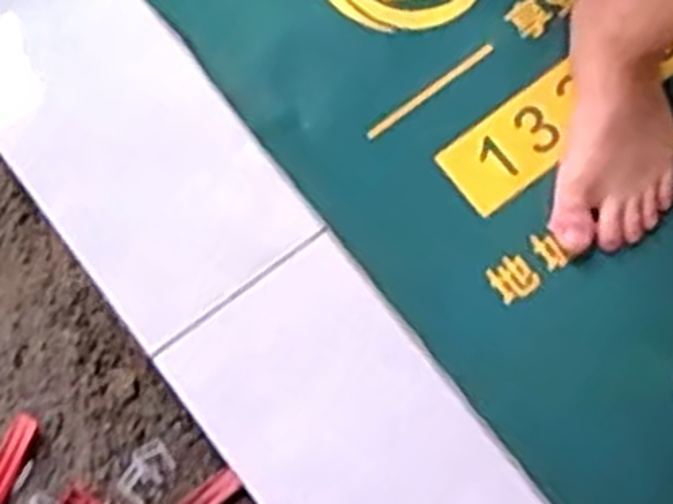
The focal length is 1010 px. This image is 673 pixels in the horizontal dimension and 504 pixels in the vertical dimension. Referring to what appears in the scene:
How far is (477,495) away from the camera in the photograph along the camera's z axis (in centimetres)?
83.1

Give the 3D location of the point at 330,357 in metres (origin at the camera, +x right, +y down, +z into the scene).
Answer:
(-0.007, 0.087, 0.841)

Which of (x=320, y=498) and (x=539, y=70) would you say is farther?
(x=539, y=70)

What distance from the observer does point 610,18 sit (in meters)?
0.86

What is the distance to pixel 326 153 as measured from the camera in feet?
2.90

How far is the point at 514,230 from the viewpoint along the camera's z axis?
891 millimetres

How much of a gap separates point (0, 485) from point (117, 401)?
0.409ft

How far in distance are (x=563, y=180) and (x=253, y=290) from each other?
0.27 meters

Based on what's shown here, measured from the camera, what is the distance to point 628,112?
857 millimetres

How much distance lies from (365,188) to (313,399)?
18.7cm

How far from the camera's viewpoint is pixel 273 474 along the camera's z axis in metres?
0.81

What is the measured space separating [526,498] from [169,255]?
34.9 centimetres

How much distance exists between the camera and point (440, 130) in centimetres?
90.1

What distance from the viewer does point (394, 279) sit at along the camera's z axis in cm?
86.9

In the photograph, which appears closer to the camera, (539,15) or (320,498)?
(320,498)

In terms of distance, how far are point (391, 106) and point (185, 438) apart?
34.0cm

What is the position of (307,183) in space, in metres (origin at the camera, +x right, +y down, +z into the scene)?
(-0.027, -0.058, 0.876)

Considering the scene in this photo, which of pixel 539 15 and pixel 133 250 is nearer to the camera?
pixel 133 250

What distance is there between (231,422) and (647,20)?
1.465 ft

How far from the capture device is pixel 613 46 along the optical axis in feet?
2.76

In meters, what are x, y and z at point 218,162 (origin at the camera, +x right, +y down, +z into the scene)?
(-0.103, -0.077, 0.864)
